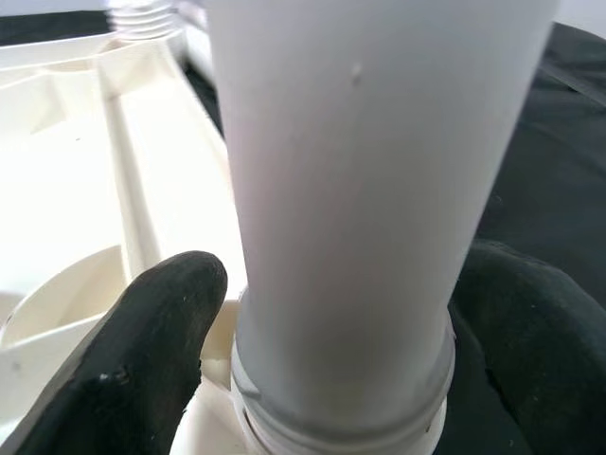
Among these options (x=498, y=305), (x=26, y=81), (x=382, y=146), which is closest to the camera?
(x=382, y=146)

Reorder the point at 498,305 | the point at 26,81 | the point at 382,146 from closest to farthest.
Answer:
1. the point at 382,146
2. the point at 498,305
3. the point at 26,81

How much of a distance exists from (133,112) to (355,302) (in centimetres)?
28.9

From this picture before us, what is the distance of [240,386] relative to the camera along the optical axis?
82mm

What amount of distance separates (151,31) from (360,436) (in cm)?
33.6

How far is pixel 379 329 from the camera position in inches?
2.49

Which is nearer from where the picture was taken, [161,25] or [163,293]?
[163,293]

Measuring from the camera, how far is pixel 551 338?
6.5 cm

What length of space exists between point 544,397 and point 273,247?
0.051 metres

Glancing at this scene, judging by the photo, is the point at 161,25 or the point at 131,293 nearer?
the point at 131,293

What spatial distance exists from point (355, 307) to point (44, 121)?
0.319 meters

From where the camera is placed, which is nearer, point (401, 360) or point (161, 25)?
point (401, 360)

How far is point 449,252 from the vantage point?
0.063m

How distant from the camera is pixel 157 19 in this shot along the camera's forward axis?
0.312m

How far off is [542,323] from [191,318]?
0.063 metres

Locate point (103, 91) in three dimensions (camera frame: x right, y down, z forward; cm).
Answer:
(-15.5, -10.2, 30.0)

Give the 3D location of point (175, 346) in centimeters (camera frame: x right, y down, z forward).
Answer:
(-2.2, 2.1, 6.7)

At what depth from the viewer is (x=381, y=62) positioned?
4.9 centimetres

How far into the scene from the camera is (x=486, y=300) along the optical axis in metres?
0.078

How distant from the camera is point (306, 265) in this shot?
0.197 feet

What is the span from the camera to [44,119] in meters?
0.289

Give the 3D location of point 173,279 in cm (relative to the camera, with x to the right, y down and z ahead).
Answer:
(-2.5, 1.1, 7.5)

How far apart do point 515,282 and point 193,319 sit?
0.203 ft
